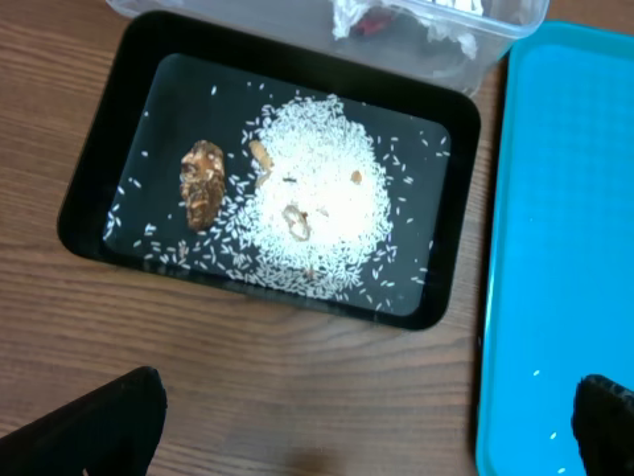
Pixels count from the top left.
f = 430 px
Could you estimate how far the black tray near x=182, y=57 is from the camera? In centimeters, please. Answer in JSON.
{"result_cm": 34.3}
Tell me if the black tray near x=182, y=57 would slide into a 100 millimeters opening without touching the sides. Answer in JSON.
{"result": false}
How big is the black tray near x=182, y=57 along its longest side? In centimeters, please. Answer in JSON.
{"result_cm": 27.0}
